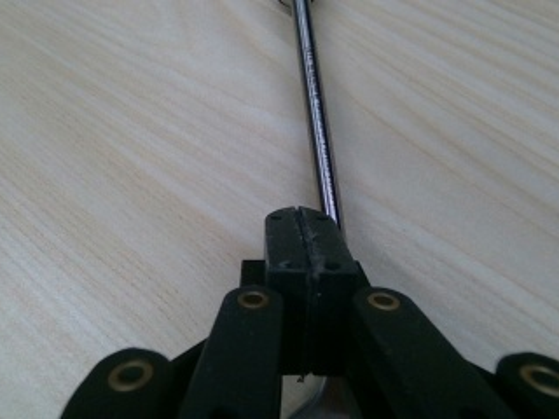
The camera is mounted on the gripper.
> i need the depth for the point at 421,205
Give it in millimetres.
125 millimetres
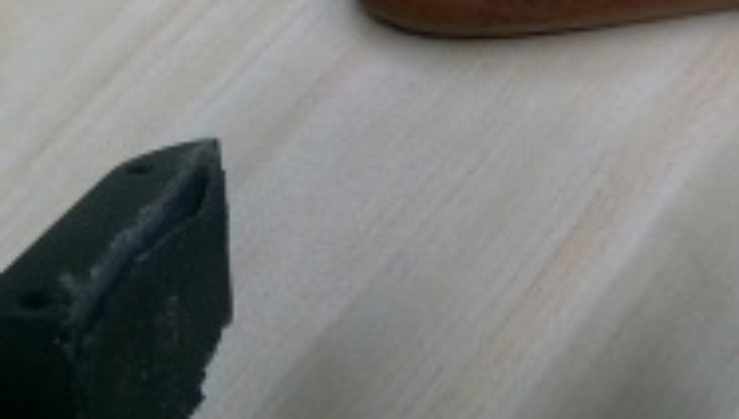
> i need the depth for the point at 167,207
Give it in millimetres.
83 millimetres
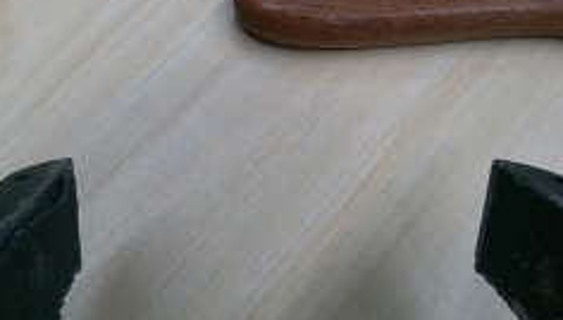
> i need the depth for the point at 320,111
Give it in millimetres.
137 millimetres
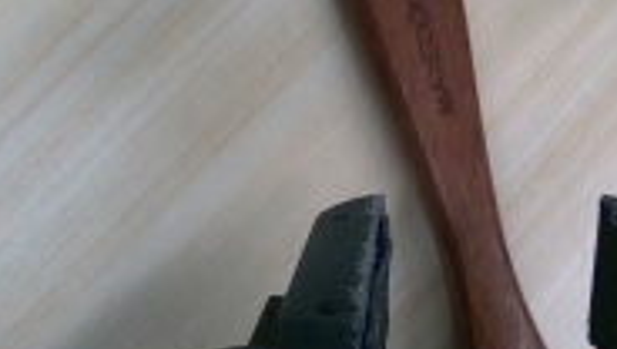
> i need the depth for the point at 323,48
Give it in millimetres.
155 millimetres
